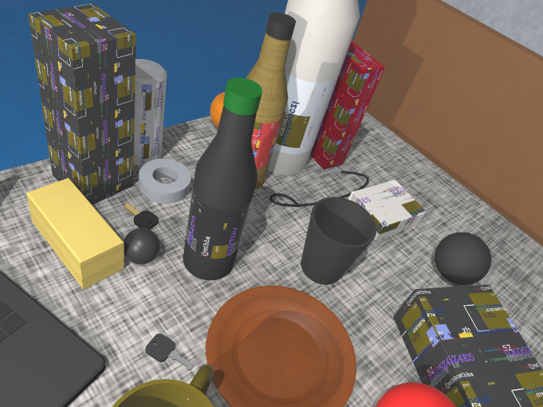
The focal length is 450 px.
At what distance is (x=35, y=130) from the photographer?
1.788 meters

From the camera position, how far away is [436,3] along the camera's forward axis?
2.385 ft

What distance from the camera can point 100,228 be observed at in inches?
18.40

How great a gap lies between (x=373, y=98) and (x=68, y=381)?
2.334 ft

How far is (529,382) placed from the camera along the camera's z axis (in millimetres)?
439

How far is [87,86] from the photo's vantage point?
1.438ft

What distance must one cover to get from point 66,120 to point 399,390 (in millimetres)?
419

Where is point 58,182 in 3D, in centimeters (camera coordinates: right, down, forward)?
(-23.3, -2.3, 49.8)

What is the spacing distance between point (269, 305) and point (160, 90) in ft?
0.928

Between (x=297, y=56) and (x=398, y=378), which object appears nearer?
(x=398, y=378)

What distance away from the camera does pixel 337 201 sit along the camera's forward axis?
52.9 centimetres

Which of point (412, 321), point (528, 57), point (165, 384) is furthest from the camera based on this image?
point (528, 57)

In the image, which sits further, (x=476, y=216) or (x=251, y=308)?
(x=476, y=216)

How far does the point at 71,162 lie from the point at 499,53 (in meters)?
0.618

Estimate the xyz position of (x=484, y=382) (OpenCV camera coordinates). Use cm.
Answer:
(20.0, 16.9, 42.8)

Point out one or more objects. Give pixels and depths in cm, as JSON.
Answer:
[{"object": "cup", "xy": [341, 228], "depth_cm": 55.0}, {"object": "key", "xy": [142, 217], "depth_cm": 54.8}, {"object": "can", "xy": [148, 110], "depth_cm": 55.1}]

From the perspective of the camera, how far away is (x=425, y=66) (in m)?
0.778

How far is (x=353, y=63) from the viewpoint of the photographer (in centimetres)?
59.3
